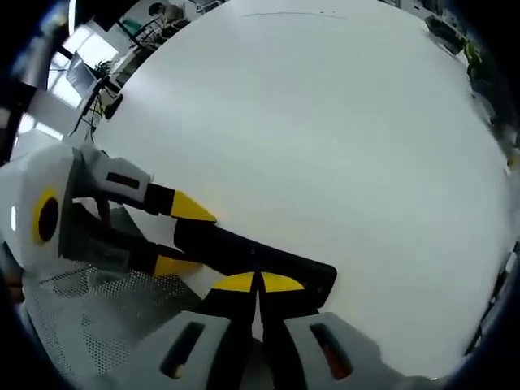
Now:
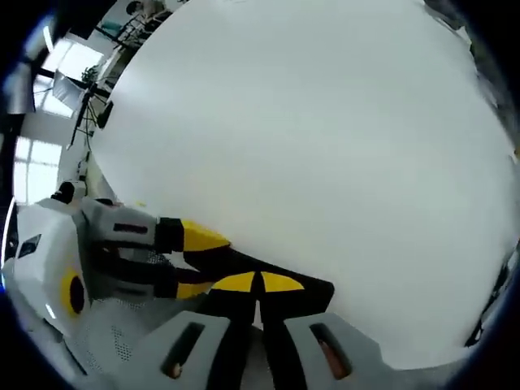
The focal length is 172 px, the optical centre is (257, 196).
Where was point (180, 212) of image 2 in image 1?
hidden
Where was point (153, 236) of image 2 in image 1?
[143, 194]
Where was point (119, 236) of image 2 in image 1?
[110, 186]
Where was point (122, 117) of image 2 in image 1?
[130, 111]
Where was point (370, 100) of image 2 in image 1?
[361, 103]
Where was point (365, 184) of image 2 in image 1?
[356, 172]
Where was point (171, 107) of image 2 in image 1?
[179, 103]
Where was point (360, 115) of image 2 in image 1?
[351, 115]
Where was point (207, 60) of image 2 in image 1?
[218, 66]
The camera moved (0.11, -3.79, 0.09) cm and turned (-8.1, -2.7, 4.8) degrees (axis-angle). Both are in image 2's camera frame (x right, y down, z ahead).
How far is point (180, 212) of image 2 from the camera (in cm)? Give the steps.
Same point in image 1: hidden, so can't triangulate
Depth ~ 19.4 cm
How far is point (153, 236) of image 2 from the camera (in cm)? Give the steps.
Same point in image 1: (143, 194)
Lens distortion: too large to triangulate
Depth ~ 10.1 cm
